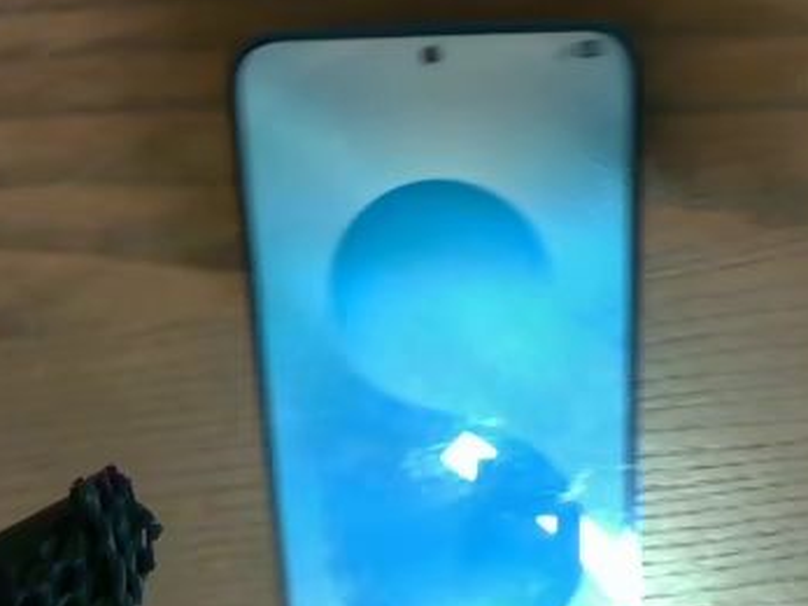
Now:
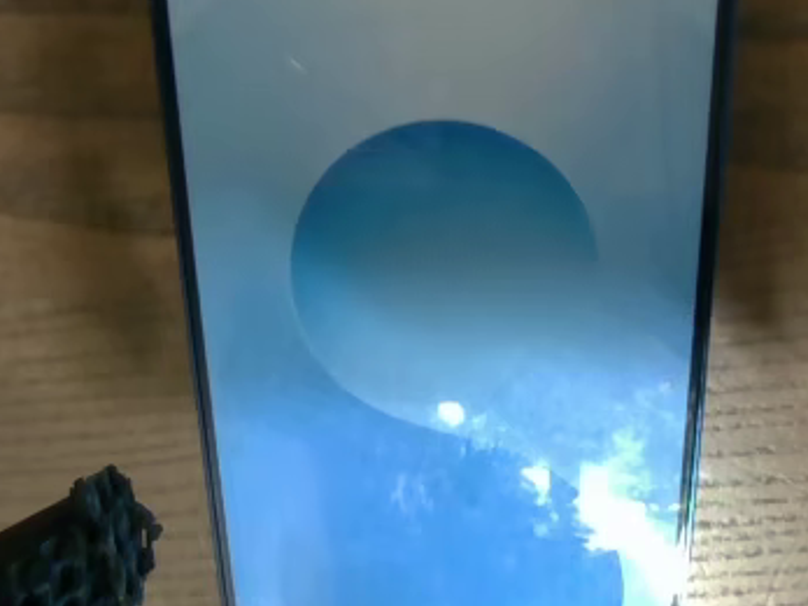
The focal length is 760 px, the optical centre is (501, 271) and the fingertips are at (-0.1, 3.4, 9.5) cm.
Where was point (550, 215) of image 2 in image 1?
[517, 248]
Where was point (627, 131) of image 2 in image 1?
[569, 184]
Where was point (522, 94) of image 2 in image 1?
[493, 157]
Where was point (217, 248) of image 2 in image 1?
[279, 277]
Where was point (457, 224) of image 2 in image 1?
[450, 255]
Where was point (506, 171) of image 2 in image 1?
[483, 214]
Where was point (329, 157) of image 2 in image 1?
[358, 208]
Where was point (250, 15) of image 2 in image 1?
[300, 111]
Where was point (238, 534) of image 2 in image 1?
[293, 502]
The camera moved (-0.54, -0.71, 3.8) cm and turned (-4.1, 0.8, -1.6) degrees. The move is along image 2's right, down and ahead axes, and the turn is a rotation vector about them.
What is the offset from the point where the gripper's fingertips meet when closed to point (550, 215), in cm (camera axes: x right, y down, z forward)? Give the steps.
In image 1: (517, 248)
Lens distortion: small
With the camera's turn undone = (517, 248) rotated by (4.1, -0.8, 1.6) degrees = (508, 194)
Parallax in x = 508 - 550 = -42 px
Pixels from centre = 508 - 501 = 7 px
Depth = (focal length × move right - pixels from centre × move ahead) / parallax = (760 × (-0.54) - 7 × 3.8) / (-42) = (-410.4 - 26.6) / (-42) = -437 / (-42) = 10.4 cm
Right of the camera = (x - centre x) × depth / focal length = (550 - 501) × 10.4 / 760 = 0.7 cm
Down from the camera = (y - centre y) × depth / focal length = (215 - 271) × 10.4 / 760 = -0.8 cm
From the fingertips = (right, down, depth) - fingertips = (0.7, -0.8, 10.4) - (-0.1, 3.4, 9.5) = (0.8, -4.2, 0.9) cm
Between the fingers? no
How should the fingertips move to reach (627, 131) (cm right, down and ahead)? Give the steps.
In image 1: (569, 184)
Lens distortion: small
With the camera's turn undone = (569, 184) rotated by (4.1, -0.8, 1.6) degrees = (562, 130)
Parallax in x = 562 - 627 = -65 px
Pixels from centre = 562 - 501 = 61 px
Depth = (focal length × move right - pixels from centre × move ahead) / parallax = (760 × (-0.54) - 61 × 3.8) / (-65) = (-410.4 - 231.8) / (-65) = -642.2 / (-65) = 9.9 cm
Right of the camera = (x - centre x) × depth / focal length = (627 - 501) × 9.9 / 760 = 1.6 cm
Down from the camera = (y - centre y) × depth / focal length = (131 - 271) × 9.9 / 760 = -1.8 cm
From the fingertips = (right, down, depth) - fingertips = (1.6, -1.8, 9.9) - (-0.1, 3.4, 9.5) = (1.7, -5.2, 0.4) cm
Between the fingers? no
